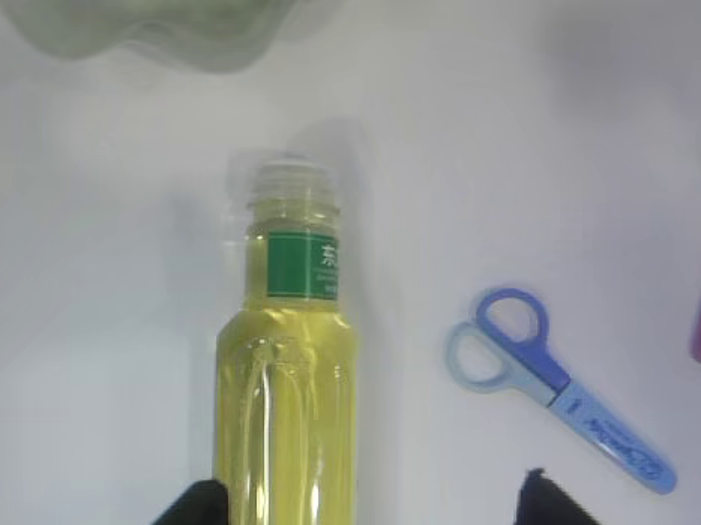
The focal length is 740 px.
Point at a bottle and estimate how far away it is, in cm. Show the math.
Pixel: (288, 450)
Opposite edges: (215, 405), (355, 407)
Span in pixels = √((355 - 215)² + (407 - 405)²) = 140 px
Real span ≈ 5.7 cm
Depth = focal length · real span / span in pixels = 740 · 5.7 / 140 = 30.1 cm
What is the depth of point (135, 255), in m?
0.351
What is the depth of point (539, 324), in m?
0.344
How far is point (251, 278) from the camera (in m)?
0.306
